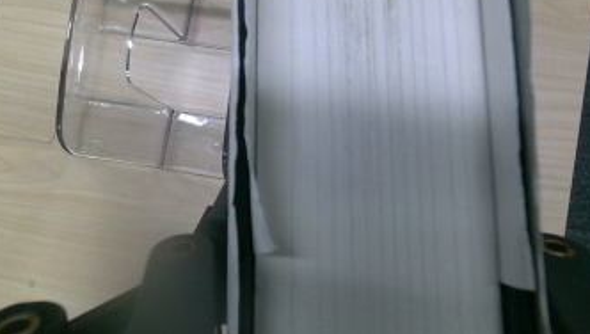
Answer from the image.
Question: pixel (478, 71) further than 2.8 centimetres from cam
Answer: yes

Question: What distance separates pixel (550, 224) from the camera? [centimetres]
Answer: 27.9 centimetres

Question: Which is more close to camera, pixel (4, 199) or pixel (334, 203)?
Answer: pixel (334, 203)

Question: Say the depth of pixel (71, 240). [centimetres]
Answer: 31.1 centimetres

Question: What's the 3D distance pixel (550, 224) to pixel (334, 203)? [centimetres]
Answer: 28.2 centimetres

